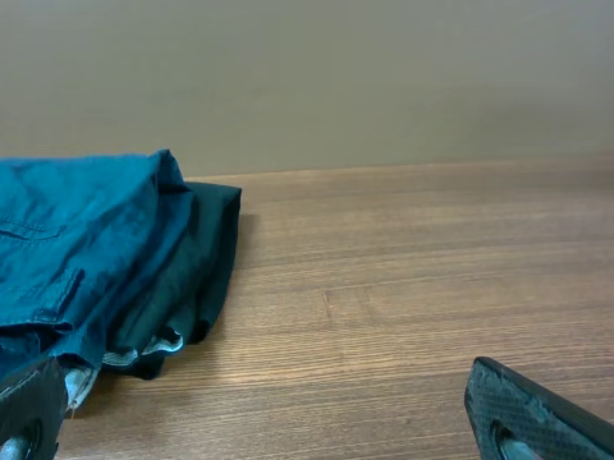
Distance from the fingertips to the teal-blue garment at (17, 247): 25.9 cm.
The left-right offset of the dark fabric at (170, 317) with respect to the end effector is 6.8 cm to the left.
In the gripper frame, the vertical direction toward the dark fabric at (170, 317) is down.
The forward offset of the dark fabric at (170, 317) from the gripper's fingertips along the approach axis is 16.0 cm.
